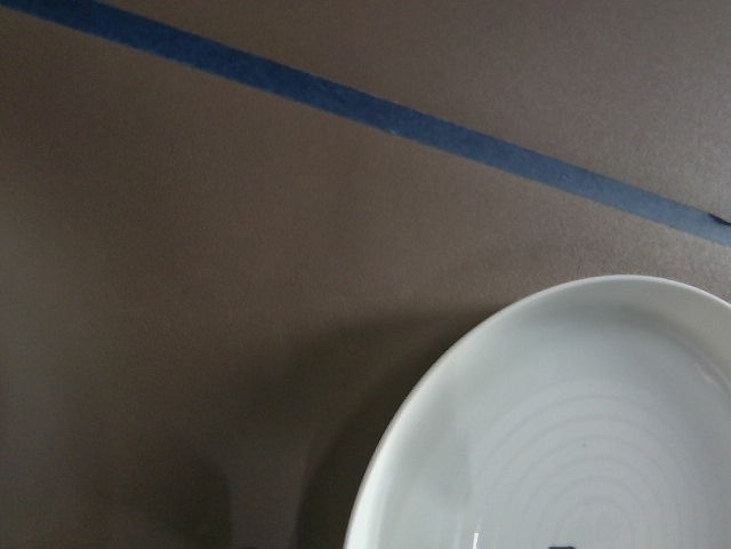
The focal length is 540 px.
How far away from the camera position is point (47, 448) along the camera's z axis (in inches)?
5.80

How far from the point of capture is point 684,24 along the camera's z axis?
8.11 inches

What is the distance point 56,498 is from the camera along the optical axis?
147mm

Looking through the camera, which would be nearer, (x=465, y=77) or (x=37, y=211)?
(x=37, y=211)

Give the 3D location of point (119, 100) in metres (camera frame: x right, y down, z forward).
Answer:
(-0.071, -0.053, 0.155)

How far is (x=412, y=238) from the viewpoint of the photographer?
0.574ft

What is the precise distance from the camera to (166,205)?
0.157 meters

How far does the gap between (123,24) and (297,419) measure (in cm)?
12.7

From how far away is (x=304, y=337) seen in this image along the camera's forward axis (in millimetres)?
165

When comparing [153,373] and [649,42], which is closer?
[153,373]

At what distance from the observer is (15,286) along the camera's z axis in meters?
0.146

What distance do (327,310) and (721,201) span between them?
0.159 meters

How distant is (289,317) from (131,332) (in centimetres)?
4.5

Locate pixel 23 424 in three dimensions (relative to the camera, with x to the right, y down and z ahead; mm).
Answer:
(-93, 38, 146)

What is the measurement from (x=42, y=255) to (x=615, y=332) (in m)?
0.180

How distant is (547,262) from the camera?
187 millimetres

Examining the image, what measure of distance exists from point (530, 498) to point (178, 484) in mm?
113

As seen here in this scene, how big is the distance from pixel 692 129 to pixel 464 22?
3.88 inches

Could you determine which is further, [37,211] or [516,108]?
[516,108]

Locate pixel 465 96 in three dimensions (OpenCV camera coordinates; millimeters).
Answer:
(34, -63, 182)

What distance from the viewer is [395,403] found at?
0.172 meters
